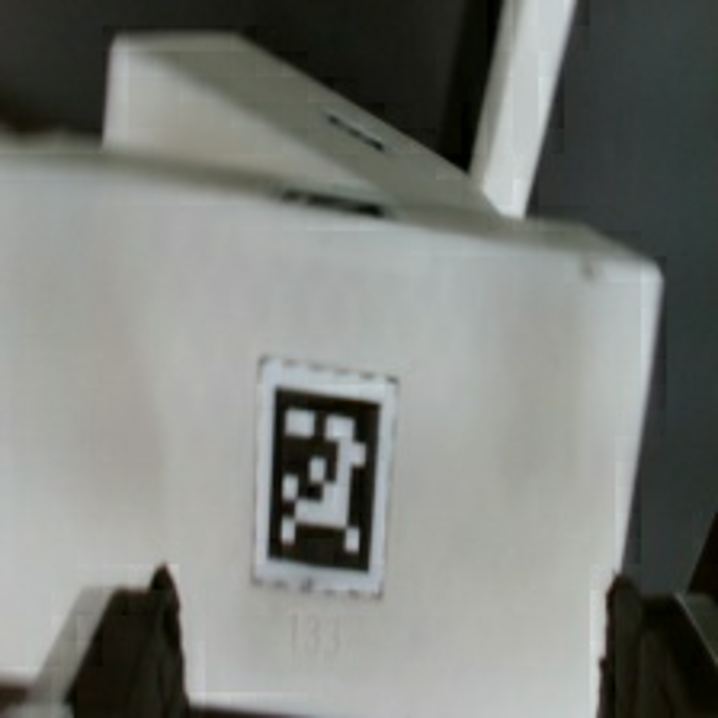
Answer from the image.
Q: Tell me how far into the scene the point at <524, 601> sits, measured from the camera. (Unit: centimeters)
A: 10.1 centimetres from the camera.
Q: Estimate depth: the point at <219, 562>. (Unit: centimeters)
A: The point at <219, 562> sits about 9.6 centimetres away.
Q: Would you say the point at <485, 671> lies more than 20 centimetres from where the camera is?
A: no
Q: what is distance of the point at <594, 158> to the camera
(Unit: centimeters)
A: Depth: 25.9 centimetres.
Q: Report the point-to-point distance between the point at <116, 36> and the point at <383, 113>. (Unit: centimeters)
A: Around 12.9 centimetres.
